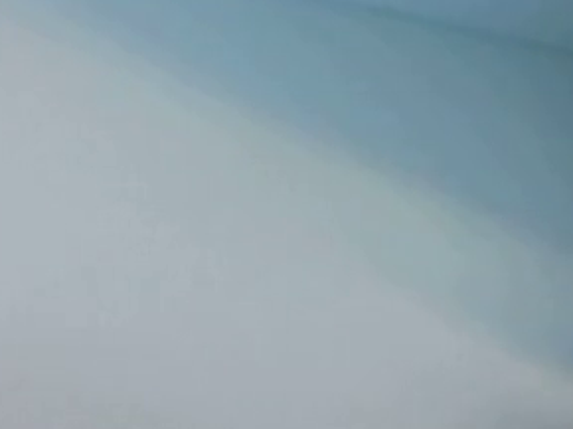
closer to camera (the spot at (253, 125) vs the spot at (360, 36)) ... the spot at (253, 125)
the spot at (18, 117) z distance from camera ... 45.0 cm
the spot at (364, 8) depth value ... 61.2 cm
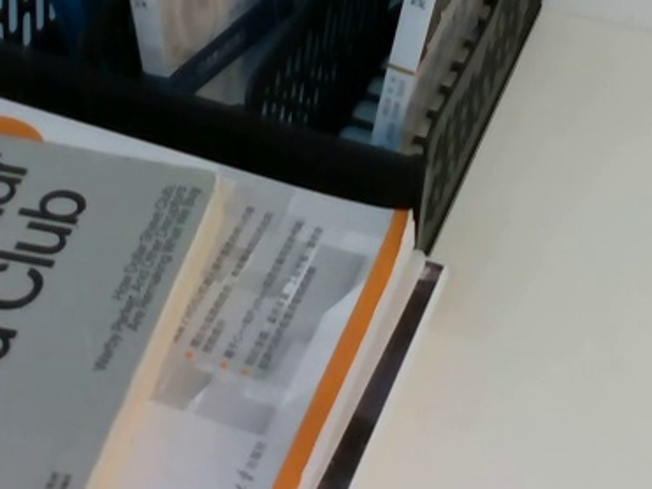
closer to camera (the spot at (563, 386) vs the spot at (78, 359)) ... the spot at (78, 359)
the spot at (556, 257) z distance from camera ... 52.1 cm
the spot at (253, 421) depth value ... 37.2 cm
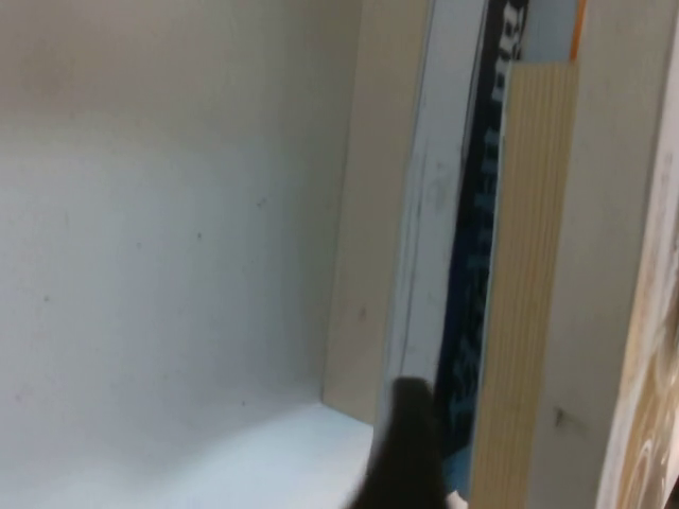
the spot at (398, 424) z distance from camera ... 9.3 cm
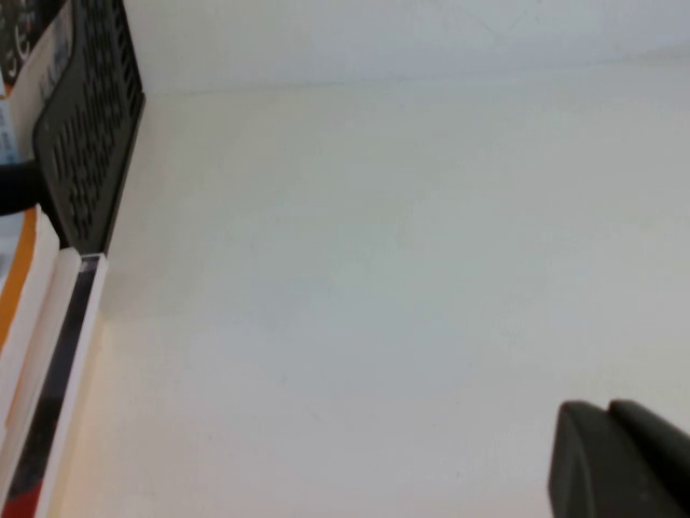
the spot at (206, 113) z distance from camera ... 51.6 cm
